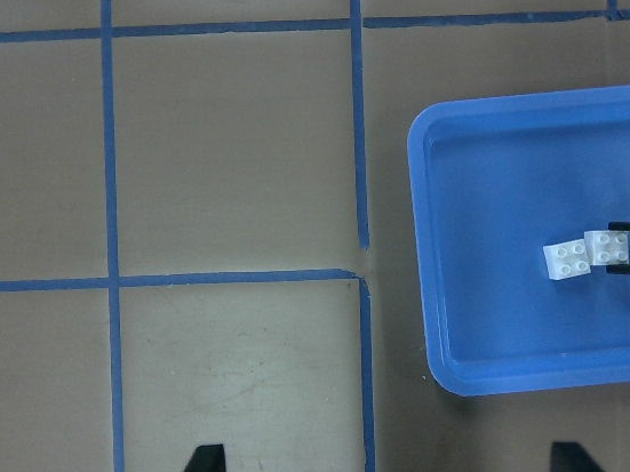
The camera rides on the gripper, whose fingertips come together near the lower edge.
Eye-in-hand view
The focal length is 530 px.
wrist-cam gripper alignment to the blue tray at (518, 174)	14.7 centimetres to the right, then 9.9 centimetres up
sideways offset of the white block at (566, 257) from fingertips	18.5 centimetres to the right
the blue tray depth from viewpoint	50.8 centimetres
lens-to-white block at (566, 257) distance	48.8 centimetres
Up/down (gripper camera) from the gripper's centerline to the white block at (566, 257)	up
